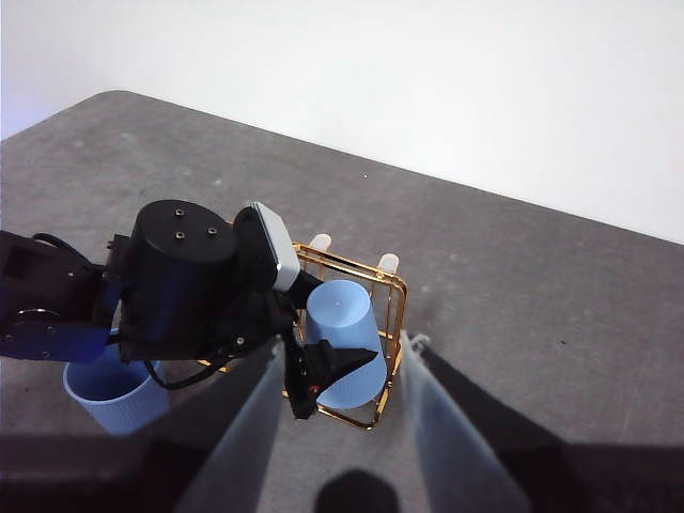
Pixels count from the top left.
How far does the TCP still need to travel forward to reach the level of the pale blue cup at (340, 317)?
16.4 centimeters
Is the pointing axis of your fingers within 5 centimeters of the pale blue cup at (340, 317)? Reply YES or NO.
NO
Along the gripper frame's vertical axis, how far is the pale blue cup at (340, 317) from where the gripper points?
down: 8.1 centimeters
